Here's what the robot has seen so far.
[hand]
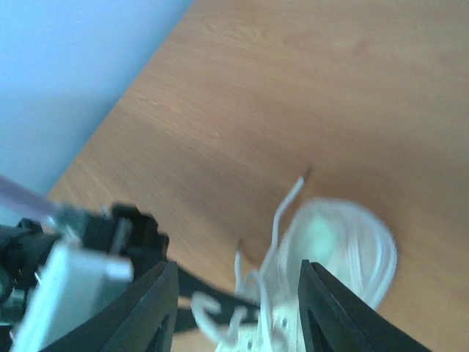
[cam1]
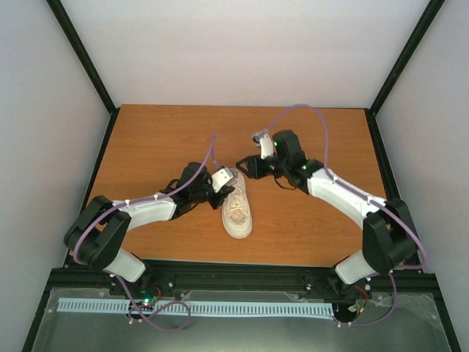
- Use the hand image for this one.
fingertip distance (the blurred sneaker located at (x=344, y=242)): 11.9 cm.
